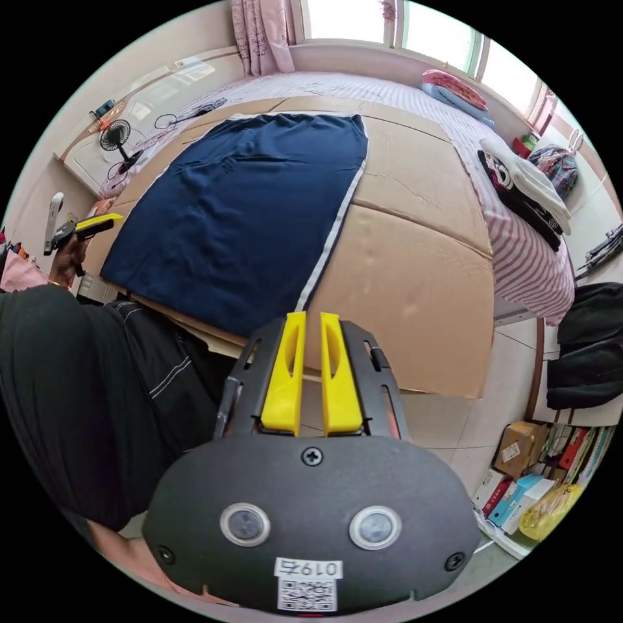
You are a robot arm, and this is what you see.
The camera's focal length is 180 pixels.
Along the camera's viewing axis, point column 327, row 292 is 23 cm out.
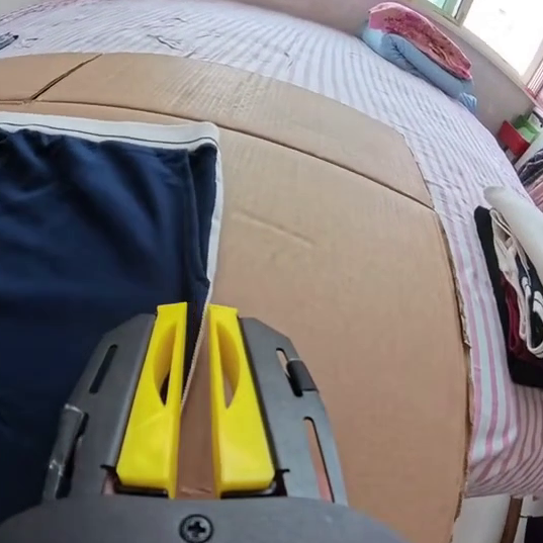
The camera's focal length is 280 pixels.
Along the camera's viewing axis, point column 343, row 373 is 22 cm out.
